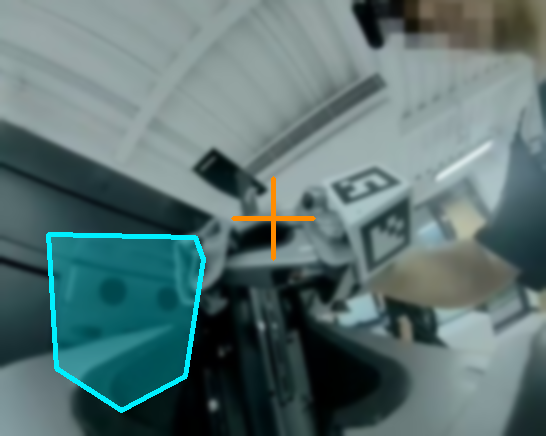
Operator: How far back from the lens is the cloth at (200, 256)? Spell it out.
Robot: Fourteen centimetres
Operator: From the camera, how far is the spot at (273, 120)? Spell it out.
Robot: One hundred fifty-nine centimetres
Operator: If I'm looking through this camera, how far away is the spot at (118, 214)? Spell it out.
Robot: Twenty-seven centimetres
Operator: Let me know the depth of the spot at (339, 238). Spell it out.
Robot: Sixteen centimetres
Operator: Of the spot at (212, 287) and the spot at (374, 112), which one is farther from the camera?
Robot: The spot at (374, 112)
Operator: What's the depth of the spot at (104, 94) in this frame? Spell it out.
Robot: Ninety-one centimetres
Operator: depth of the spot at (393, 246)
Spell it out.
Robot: Fifteen centimetres
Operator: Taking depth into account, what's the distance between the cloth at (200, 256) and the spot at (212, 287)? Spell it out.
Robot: Three centimetres
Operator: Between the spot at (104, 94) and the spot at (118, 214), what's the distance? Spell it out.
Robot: One hundred forty-seven centimetres
